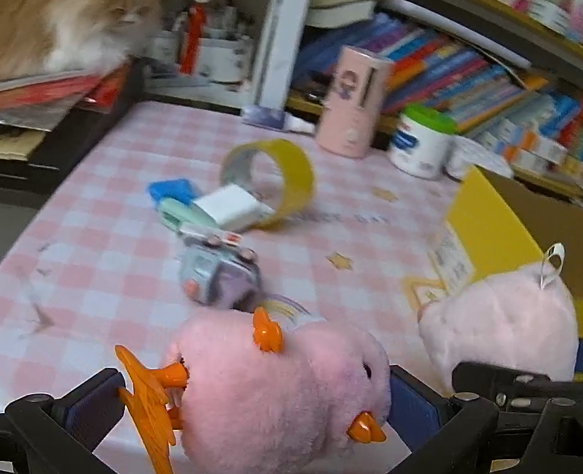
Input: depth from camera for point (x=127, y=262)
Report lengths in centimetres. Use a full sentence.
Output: Point (x=127, y=262) has a depth from the camera of 35.3 cm.
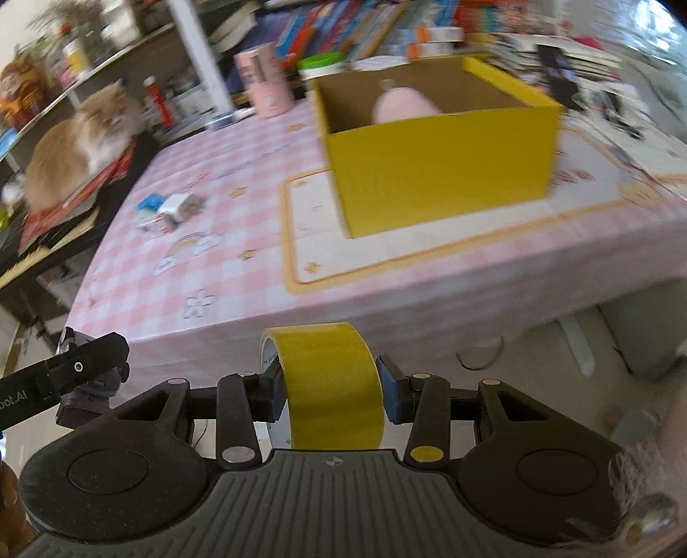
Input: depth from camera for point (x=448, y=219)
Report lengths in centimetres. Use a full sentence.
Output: Point (x=448, y=219) has a depth from the camera of 31.5 cm.
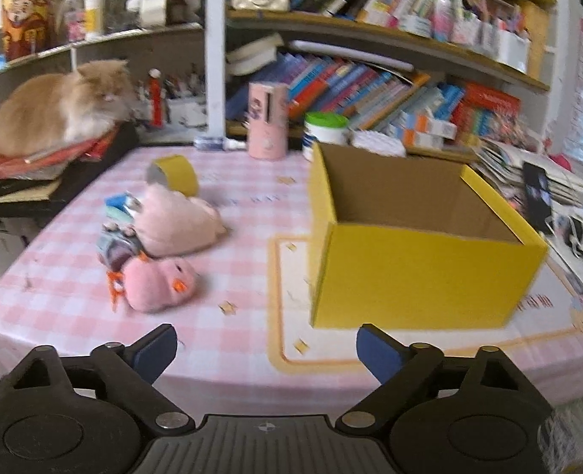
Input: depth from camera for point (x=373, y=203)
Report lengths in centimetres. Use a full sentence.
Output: Point (x=373, y=203) has a depth from the camera of 45.7 cm.
